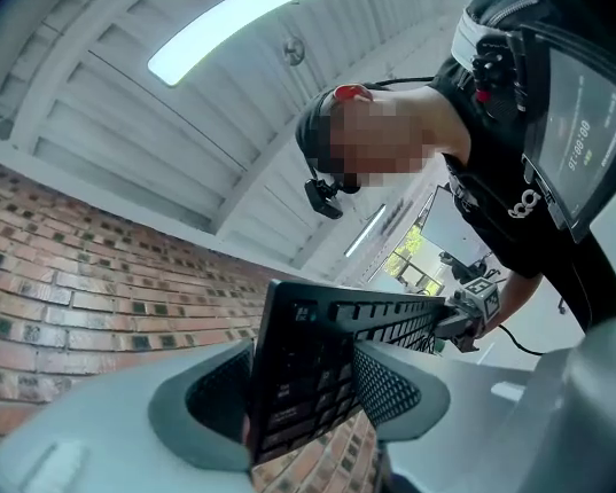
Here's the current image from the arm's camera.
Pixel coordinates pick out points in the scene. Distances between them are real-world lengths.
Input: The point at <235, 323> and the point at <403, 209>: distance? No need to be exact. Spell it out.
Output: six hundred nine centimetres
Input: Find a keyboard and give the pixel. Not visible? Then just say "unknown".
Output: <313, 362>
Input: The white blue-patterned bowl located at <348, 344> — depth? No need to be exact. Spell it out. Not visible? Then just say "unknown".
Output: unknown
